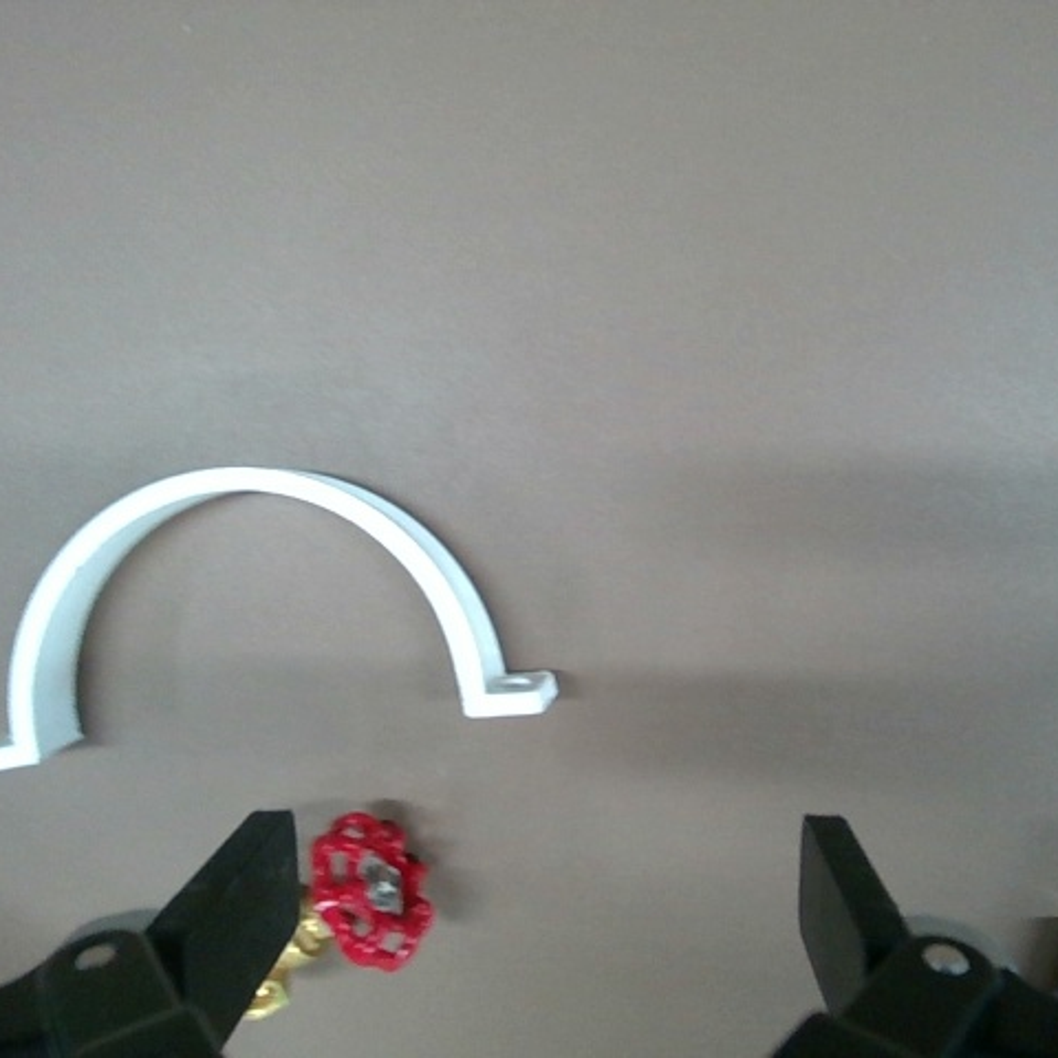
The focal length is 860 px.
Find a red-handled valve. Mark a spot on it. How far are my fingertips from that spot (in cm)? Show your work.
Where the fingertips would meet: at (548, 861), depth ≈ 16.4 cm
Red-handled valve: at (364, 895), depth ≈ 26.8 cm
Ahead = object depth - fingertip depth = 26.8 - 16.4 = 10.4 cm
Right of the fingertips ≈ -6.4 cm
Down from the fingertips ≈ 5.0 cm
Total distance = √(ahead² + right² + down²) = √(10.4² + (-6.4)² + 5.0²) = 13.2 cm
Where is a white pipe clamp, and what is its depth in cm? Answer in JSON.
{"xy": [241, 481], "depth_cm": 27.9}
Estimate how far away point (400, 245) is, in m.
0.29
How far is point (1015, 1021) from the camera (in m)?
0.10
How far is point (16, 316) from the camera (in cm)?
29.6
